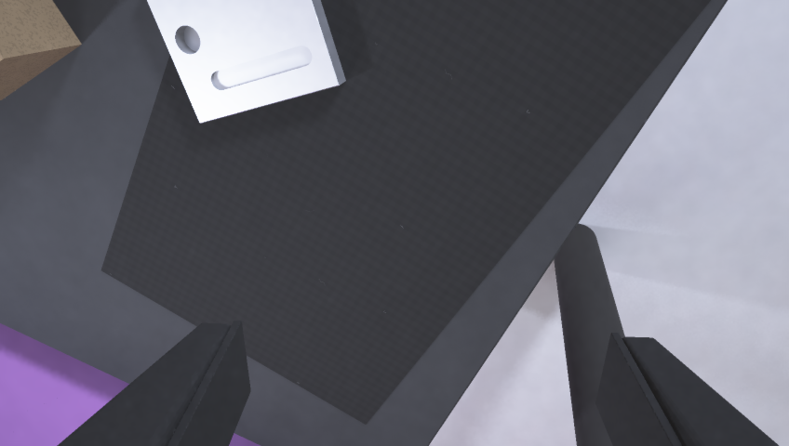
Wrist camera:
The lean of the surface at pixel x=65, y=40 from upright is 0 deg.
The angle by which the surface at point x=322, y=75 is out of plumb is 90 deg.
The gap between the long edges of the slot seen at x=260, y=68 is 0.5 inches.
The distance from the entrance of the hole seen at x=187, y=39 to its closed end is 0.4 inches.
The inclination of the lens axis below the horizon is 62 deg.
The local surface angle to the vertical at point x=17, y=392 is 0 deg.
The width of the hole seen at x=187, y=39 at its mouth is 0.8 inches.
